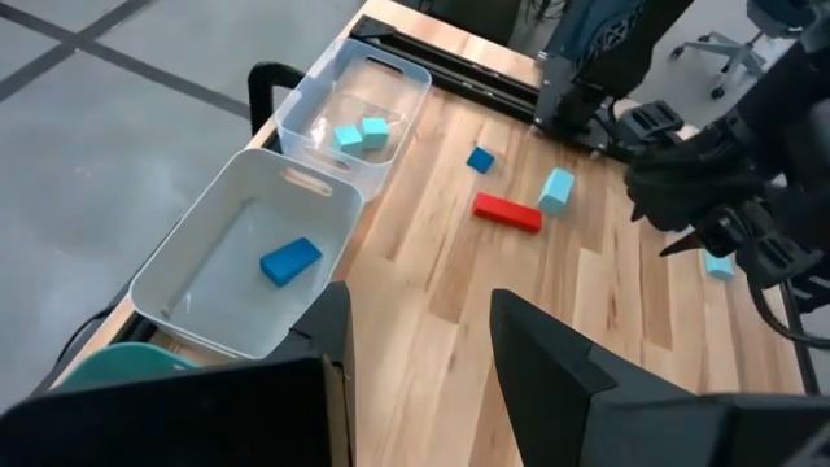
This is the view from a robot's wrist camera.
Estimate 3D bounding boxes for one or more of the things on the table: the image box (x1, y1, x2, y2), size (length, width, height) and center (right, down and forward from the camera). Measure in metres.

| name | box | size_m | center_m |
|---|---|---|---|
| gray plastic bin | [130, 149, 363, 358] | [0.205, 0.136, 0.067] | [-0.151, 0.014, 0.422] |
| small blue cube | [362, 118, 389, 150] | [0.032, 0.031, 0.031] | [-0.054, -0.129, 0.561] |

